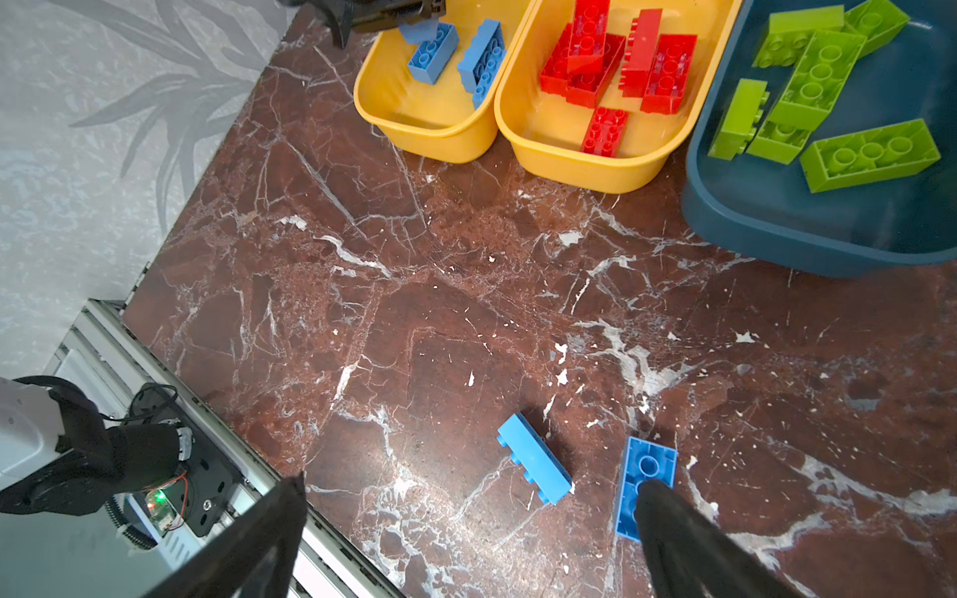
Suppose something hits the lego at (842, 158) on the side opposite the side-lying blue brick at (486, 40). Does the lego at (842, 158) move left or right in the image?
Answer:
Left.
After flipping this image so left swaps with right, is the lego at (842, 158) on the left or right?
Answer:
Left.
